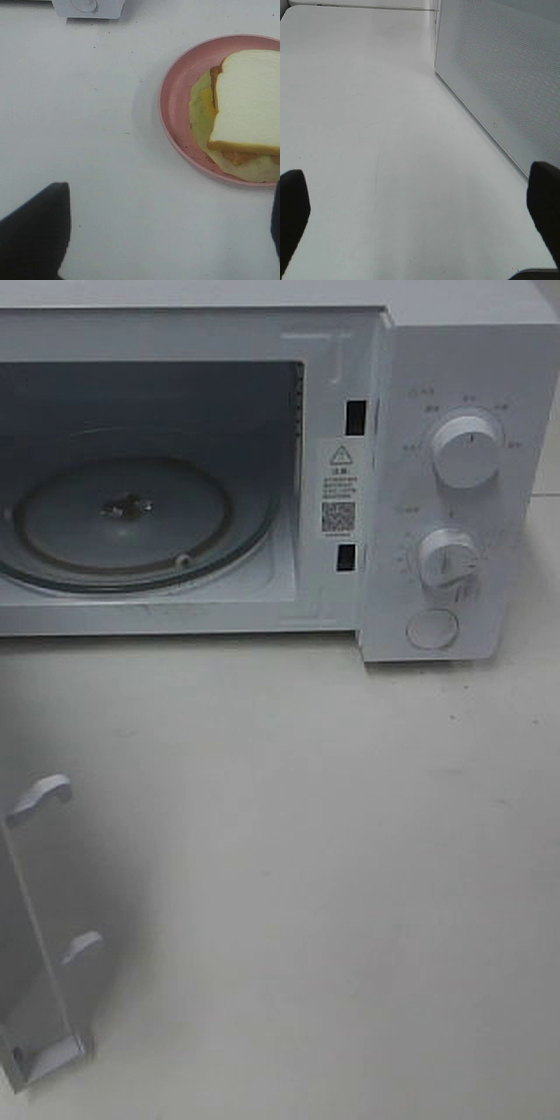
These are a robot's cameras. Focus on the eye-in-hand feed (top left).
**how much further forward from the jaw tips to the pink plate at x=178, y=91
In cm, please. Use a full sentence.**
The forward distance from the fingertips along the gripper's pointing direction to the pink plate at x=178, y=91 is 31.7 centimeters.

**Exercise: find the lateral displacement from the fingertips to the pink plate at x=178, y=91. In cm, please. Use a full sentence.**
The horizontal offset in the image from the tool tip to the pink plate at x=178, y=91 is 1.5 centimeters right.

